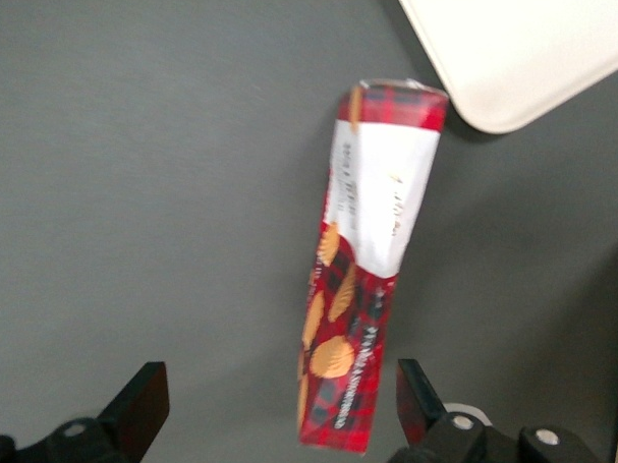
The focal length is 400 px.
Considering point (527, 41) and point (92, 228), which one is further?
point (92, 228)

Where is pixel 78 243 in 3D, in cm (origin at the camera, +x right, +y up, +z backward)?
(-17.9, -1.0, -30.5)

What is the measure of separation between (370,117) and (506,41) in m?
0.153

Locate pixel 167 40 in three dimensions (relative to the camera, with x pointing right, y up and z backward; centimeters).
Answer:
(-9.7, 13.1, -27.0)

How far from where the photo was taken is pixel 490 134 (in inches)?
11.05

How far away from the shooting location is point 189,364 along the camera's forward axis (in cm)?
32.8

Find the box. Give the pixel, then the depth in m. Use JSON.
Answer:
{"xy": [361, 264], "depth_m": 0.201}

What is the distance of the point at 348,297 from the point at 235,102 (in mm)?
158

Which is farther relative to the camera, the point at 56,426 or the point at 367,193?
the point at 56,426

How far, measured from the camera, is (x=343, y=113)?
0.251 meters

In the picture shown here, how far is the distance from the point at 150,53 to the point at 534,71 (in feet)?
0.858

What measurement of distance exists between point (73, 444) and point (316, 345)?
0.174m

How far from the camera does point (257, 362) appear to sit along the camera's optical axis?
32.7 cm

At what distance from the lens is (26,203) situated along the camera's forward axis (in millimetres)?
297

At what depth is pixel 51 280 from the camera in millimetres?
312

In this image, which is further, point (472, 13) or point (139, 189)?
point (139, 189)

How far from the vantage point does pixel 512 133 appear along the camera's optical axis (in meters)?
0.280

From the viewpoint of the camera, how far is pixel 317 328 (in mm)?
266
